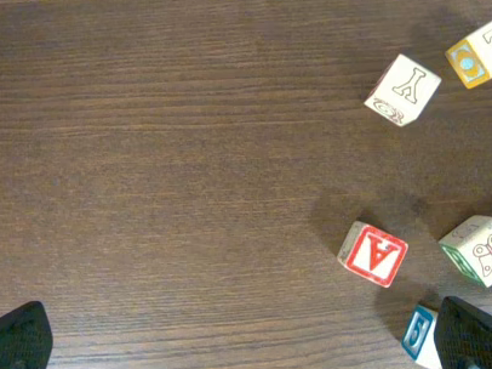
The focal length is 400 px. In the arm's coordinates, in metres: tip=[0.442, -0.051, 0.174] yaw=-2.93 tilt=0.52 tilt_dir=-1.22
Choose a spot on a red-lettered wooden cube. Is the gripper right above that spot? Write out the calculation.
Red-lettered wooden cube: at (372, 251)
Spot straight below the gripper: (264, 246)
Offset right in the image ~ 0.067 m
Offset up in the image ~ 0.001 m
Image right, in the arm's axes = (cos(yaw), sin(yaw)) = (cos(-2.93), sin(-2.93)) = (-0.978, -0.210)
Image up, in the arm's axes = (-sin(yaw), cos(yaw)) = (0.210, -0.978)
Move = offset right * image right + offset up * image up = 0.067 * (-0.978, -0.210) + 0.001 * (0.210, -0.978) = (-0.065, -0.015) m
New position = tip + move = (0.442, -0.051) + (-0.065, -0.015) = (0.377, -0.066) m
Length of the move = sqrt((-0.065)**2 + (-0.015)**2) = 0.067 m
Lined up (within 0.02 m)? 0.067 >= 0.02, so no
